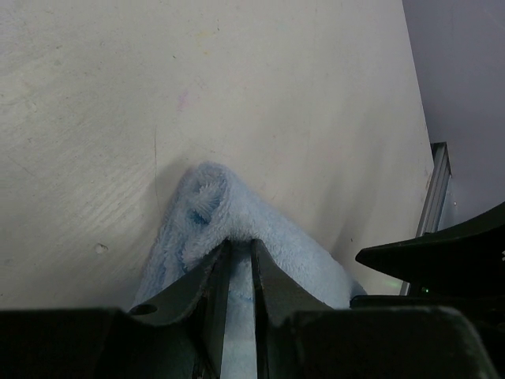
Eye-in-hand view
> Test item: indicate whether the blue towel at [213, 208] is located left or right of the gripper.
left
